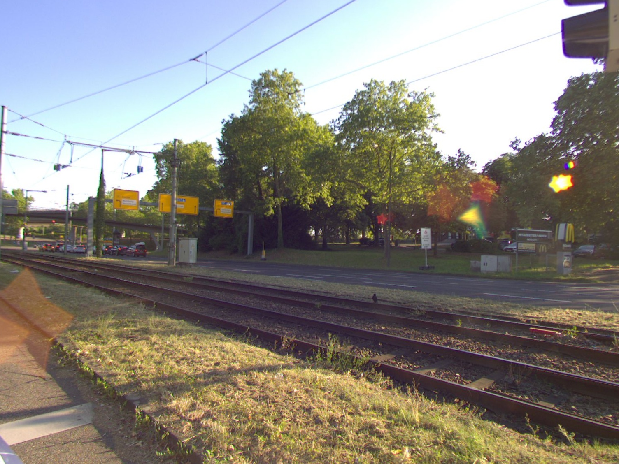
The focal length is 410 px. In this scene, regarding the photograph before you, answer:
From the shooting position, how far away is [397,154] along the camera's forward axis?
35889 millimetres

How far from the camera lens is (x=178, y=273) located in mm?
22631

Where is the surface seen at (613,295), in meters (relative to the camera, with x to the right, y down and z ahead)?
(11.82, 2.39, 15.86)

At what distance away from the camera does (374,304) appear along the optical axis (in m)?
11.4

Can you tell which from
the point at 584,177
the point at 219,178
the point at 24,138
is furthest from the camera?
the point at 219,178

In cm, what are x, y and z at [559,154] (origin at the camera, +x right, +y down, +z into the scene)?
(2064, -617, 3371)

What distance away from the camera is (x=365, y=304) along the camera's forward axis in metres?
11.7

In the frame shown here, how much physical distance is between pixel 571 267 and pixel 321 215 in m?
30.2

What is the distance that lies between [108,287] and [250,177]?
3258 centimetres

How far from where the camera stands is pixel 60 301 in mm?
10139

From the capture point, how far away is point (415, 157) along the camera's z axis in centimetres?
3366

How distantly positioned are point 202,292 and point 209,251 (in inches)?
1977

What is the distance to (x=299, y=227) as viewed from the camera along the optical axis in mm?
54898

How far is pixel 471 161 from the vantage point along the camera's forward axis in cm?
3331

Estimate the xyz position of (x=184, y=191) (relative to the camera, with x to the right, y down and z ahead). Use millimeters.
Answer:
(-18041, -5656, 59510)

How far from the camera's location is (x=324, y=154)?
36.8 metres

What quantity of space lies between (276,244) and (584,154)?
33.8 meters

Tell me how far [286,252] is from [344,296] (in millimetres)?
37686

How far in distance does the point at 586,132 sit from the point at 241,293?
101ft

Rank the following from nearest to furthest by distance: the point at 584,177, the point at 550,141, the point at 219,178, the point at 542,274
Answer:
the point at 542,274 → the point at 584,177 → the point at 550,141 → the point at 219,178

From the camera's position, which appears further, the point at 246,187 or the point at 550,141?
the point at 246,187

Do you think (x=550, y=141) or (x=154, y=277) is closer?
(x=154, y=277)

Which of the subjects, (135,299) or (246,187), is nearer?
(135,299)
